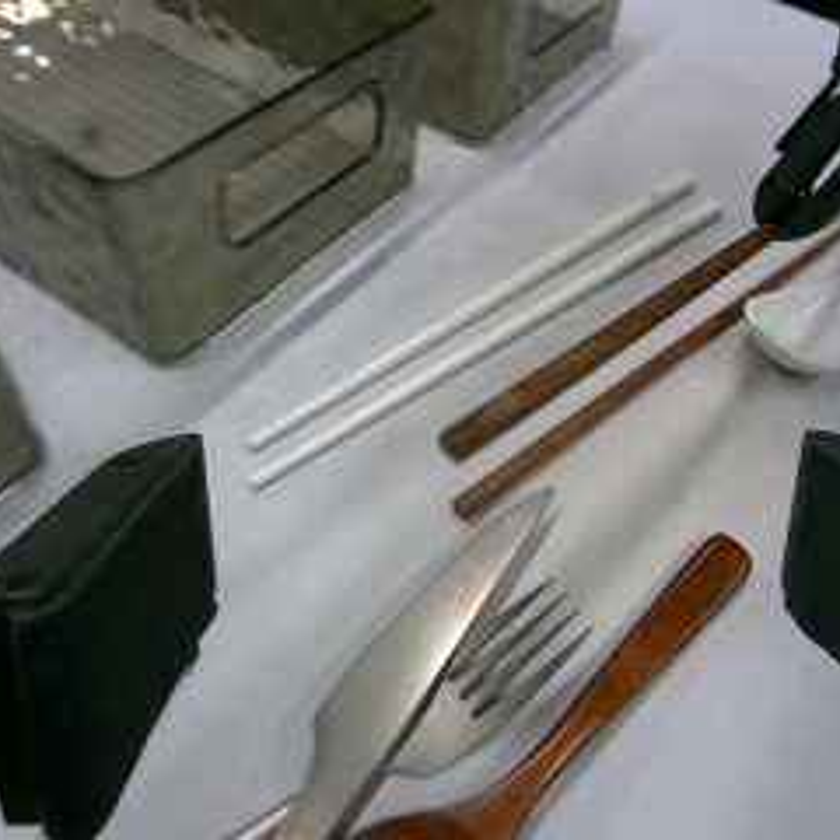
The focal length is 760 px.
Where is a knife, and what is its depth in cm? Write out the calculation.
Pixel: (383, 694)
Endpoints: (375, 637), (439, 680)
Apparent size = √((439 − 375)² + (680 − 637)²) = 77 px
Actual size ≈ 2.0 cm
Distance = focal length × actual size / apparent size = 760 × 2.0 / 77 = 19.7 cm
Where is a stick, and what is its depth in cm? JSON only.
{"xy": [586, 418], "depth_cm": 26.6}
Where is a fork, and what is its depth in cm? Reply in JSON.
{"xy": [484, 691], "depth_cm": 20.2}
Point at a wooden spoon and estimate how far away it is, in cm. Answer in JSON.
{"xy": [530, 778], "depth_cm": 18.5}
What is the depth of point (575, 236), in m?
0.33
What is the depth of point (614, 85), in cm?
40.9
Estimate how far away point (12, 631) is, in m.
0.06
